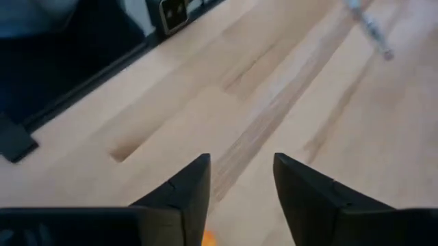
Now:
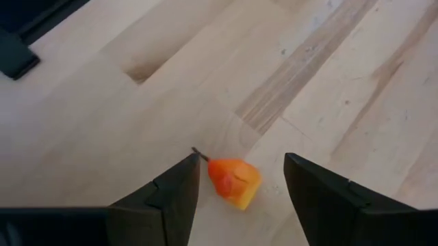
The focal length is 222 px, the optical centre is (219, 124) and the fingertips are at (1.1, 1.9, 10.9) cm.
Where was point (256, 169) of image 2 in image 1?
[211, 233]
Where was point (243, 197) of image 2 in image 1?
out of view
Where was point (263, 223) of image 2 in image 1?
out of view
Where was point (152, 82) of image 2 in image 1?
[130, 160]
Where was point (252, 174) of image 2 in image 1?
[208, 237]
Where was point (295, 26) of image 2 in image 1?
[244, 112]
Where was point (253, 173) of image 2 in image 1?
[208, 237]
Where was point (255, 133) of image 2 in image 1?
[214, 199]
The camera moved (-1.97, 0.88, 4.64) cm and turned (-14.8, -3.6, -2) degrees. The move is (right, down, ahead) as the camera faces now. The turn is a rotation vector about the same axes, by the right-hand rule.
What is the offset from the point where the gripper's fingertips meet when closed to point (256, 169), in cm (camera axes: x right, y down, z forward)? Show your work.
Match in image 1: (211, 233)
Lens distortion: small
With the camera's turn undone = (211, 233) rotated by (14.8, 3.6, 2) degrees = (223, 168)
Parallax in x = 223 - 256 = -33 px
Pixels from centre = 223 - 219 = 4 px
Depth = (focal length × move right - pixels from centre × move ahead) / parallax = (222 × (-1.97) - 4 × 4.64) / (-33) = (-437.34 - 18.56) / (-33) = -455.9 / (-33) = 13.8 cm
Right of the camera = (x - centre x) × depth / focal length = (256 - 219) × 13.8 / 222 = 2.3 cm
Down from the camera = (y - centre y) × depth / focal length = (169 - 124) × 13.8 / 222 = 2.8 cm
Offset = (right, down, depth) - fingertips = (2.3, 2.8, 13.8) - (1.1, 1.9, 10.9) = (1.2, 0.9, 2.9) cm
Between the fingers? no
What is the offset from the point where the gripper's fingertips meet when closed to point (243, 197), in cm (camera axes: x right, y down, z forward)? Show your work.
Match in image 1: out of view, so can't triangulate
Depth by eye ≈ 12.4 cm
Right of the camera = (x - centre x) × depth / focal length = (243 - 219) × 12.4 / 222 = 1.3 cm
Down from the camera = (y - centre y) × depth / focal length = (197 - 124) × 12.4 / 222 = 4.1 cm
Offset = (right, down, depth) - fingertips = (1.3, 4.1, 12.4) - (1.1, 1.9, 10.9) = (0.2, 2.2, 1.5) cm
Between the fingers? no
